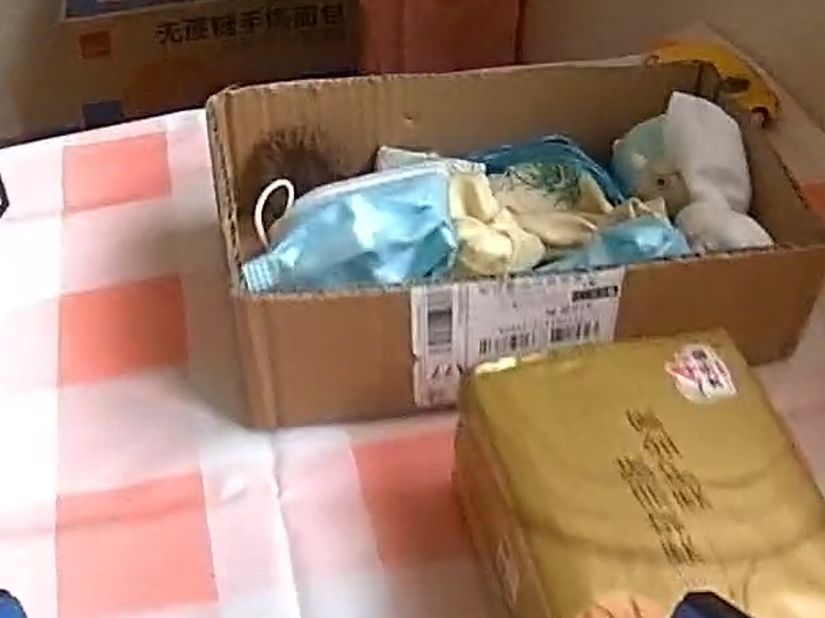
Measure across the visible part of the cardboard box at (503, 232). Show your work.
True size ≈ 24.5 cm
Edges: (228, 260), (807, 202)
Apparent size = √((807 - 228)² + (260 - 202)²) = 582 px
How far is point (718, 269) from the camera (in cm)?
34.3
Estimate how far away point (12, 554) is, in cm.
34.3
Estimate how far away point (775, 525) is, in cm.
26.7
